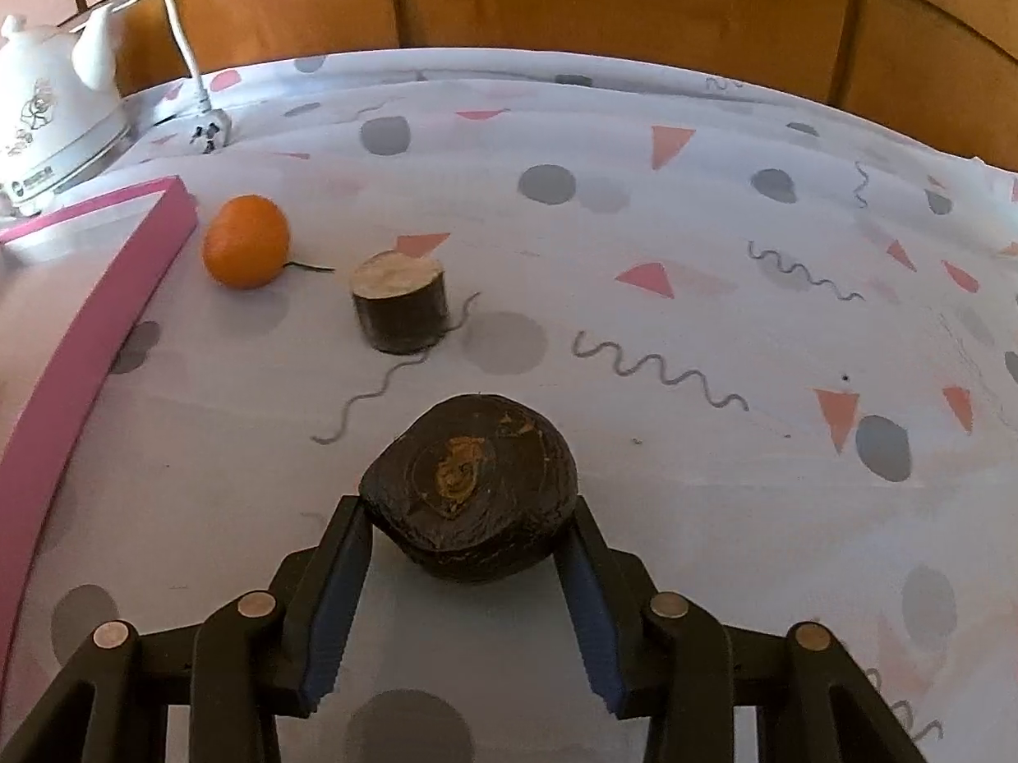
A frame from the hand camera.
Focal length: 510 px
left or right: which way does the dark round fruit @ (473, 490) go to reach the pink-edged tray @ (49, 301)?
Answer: left
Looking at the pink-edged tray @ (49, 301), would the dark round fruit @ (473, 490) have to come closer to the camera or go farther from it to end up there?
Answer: farther
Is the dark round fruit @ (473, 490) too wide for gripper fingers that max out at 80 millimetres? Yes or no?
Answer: no
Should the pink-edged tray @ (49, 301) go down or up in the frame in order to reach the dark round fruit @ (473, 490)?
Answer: down
